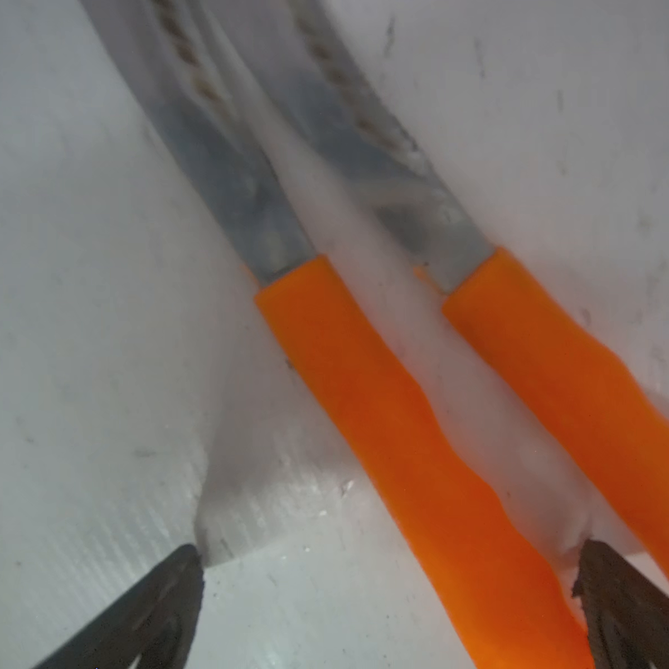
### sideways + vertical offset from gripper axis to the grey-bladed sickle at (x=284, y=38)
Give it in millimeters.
16 left / 102 up

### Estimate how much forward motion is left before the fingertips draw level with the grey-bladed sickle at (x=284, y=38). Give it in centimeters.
1.3

